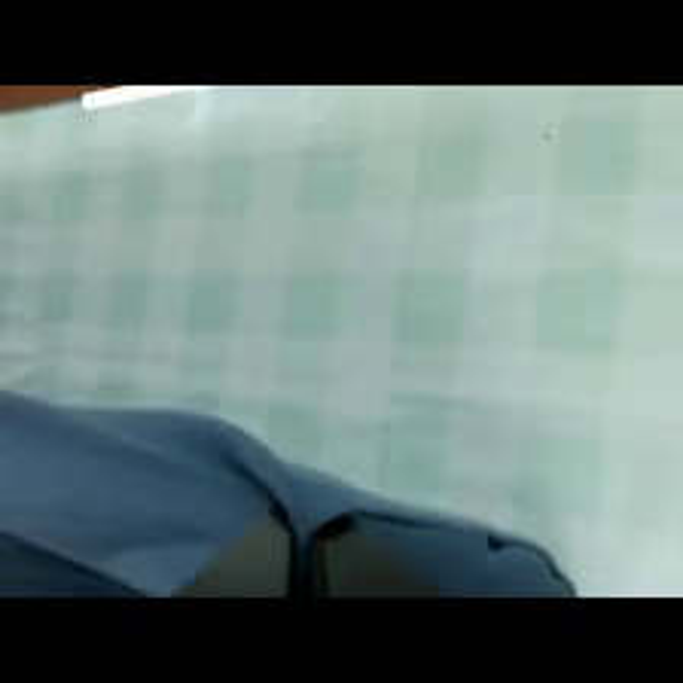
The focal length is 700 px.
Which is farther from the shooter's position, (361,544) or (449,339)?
(449,339)

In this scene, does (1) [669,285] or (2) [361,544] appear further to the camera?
(1) [669,285]

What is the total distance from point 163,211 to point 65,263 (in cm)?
8.6

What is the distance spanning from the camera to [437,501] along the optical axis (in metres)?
0.38

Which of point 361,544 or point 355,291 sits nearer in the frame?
point 361,544

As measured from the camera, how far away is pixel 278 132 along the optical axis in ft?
1.47

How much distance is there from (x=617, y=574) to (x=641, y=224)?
16.8 cm

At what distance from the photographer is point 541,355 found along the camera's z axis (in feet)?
1.17

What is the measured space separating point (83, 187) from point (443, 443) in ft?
1.09

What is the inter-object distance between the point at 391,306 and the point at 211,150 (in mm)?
174

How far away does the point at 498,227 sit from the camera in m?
0.38

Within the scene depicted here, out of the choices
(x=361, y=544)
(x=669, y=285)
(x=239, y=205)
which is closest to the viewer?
(x=361, y=544)

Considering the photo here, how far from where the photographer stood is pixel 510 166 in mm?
374

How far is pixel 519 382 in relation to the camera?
14.18 inches

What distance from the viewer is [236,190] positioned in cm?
46.4

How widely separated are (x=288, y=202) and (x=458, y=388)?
16.5cm

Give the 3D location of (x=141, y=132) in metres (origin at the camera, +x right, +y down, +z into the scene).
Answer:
(-0.112, -0.179, 0.506)

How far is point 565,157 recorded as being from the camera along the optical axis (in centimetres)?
36.0

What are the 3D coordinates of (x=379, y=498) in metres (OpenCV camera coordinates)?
(0.047, 0.067, 0.393)

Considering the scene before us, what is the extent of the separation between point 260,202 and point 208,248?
0.157 feet

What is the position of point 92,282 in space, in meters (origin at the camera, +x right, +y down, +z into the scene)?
(-0.148, -0.071, 0.508)

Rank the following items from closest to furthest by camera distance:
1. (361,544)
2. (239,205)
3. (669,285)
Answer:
(361,544)
(669,285)
(239,205)

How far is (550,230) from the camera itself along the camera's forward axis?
362mm
